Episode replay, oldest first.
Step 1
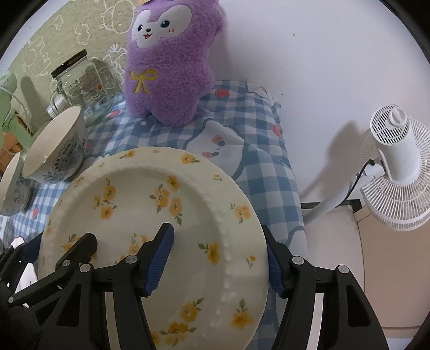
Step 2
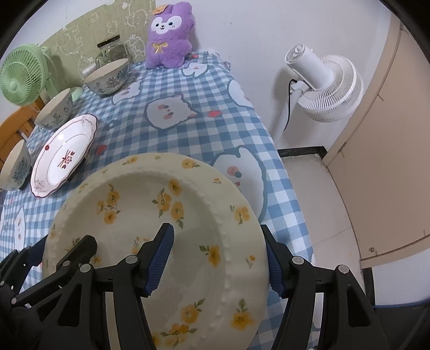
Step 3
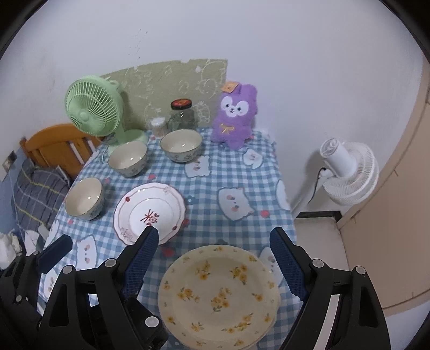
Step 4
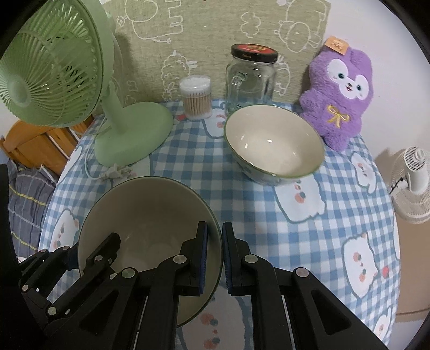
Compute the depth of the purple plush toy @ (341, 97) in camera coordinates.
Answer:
0.183m or so.
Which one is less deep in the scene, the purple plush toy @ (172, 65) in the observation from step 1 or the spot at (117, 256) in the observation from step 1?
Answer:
That would be the spot at (117, 256) in the observation from step 1.
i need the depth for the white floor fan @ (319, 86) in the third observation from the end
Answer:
Roughly 0.383m from the viewpoint.
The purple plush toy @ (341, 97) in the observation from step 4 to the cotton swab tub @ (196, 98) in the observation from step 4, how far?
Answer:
About 0.250m.
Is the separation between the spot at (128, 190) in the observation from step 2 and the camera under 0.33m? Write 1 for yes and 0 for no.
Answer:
1
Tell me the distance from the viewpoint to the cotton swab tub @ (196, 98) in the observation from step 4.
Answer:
Approximately 0.252m.
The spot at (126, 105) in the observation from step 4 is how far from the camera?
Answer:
The spot at (126, 105) in the observation from step 4 sits about 0.333m away.
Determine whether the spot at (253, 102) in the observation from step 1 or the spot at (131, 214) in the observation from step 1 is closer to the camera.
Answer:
The spot at (131, 214) in the observation from step 1 is closer.
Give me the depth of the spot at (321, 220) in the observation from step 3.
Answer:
Estimated at 1.160m.
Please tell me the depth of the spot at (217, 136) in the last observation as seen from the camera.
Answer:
Maybe 0.272m.
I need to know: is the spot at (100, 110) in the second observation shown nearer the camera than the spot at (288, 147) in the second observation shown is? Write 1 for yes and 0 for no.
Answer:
1
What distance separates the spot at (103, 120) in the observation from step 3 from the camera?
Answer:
Depth: 0.365m.
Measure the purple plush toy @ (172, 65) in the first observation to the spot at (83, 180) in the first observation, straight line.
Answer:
They're about 0.153m apart.
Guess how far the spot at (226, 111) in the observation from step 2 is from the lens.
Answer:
0.251m or so.
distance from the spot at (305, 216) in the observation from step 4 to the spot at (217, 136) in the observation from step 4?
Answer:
That's roughly 0.187m.
